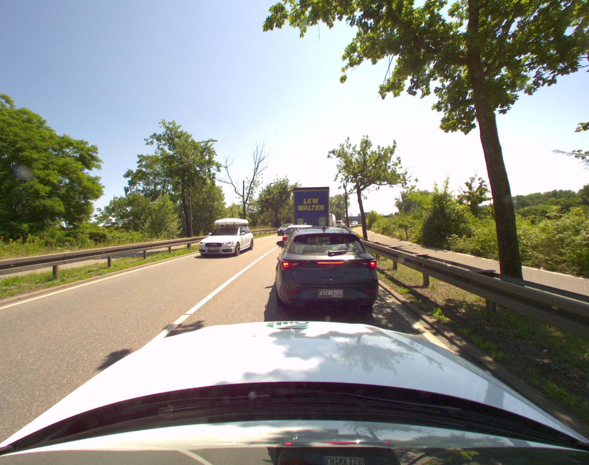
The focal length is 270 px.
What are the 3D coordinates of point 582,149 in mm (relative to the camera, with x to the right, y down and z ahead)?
(12154, -3477, 11584)

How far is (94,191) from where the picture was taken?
2062 centimetres

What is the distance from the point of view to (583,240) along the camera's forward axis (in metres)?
6.33

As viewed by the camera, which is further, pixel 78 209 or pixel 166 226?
pixel 166 226

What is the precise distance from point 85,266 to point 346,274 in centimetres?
947

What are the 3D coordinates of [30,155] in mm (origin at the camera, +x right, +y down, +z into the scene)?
(-16992, -4905, 16188)

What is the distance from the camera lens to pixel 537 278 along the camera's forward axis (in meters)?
6.21

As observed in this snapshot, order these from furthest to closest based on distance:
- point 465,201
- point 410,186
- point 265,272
point 465,201 > point 410,186 > point 265,272

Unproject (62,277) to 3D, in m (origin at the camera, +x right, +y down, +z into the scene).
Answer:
(-6.41, 1.20, 7.10)

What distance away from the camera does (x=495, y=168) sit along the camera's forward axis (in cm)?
440

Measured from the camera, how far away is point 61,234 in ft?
58.5

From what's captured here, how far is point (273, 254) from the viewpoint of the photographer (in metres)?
12.8

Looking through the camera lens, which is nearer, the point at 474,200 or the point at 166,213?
the point at 474,200

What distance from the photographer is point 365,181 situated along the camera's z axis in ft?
50.3

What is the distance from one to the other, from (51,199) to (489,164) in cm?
2540

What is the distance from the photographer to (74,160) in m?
21.2

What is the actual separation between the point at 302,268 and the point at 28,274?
823 centimetres

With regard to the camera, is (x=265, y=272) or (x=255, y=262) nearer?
(x=265, y=272)

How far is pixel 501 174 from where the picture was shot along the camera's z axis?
4384mm

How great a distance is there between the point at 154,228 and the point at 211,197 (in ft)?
23.2

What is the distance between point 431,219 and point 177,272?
38.4ft

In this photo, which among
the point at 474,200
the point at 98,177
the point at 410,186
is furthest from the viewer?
the point at 98,177

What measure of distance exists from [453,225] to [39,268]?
1544cm
